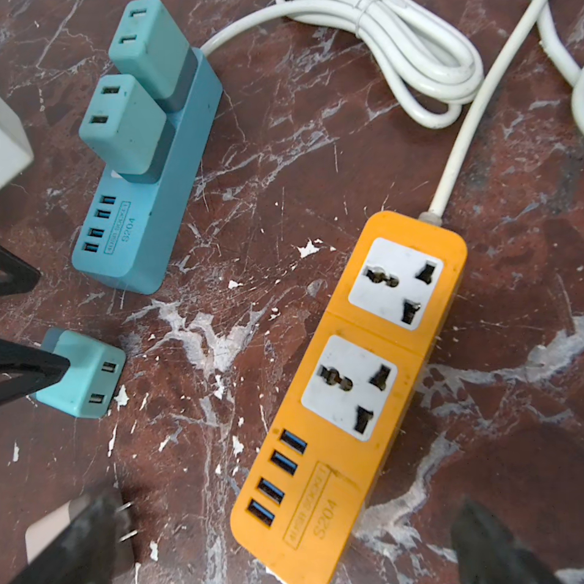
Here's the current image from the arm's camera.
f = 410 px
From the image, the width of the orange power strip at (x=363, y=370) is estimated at 2.0 inches.
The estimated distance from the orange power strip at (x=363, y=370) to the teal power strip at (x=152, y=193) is 6.4 inches.
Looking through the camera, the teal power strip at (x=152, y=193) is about 10.2 inches away.
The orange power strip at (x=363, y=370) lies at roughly 7.3 inches from the camera.
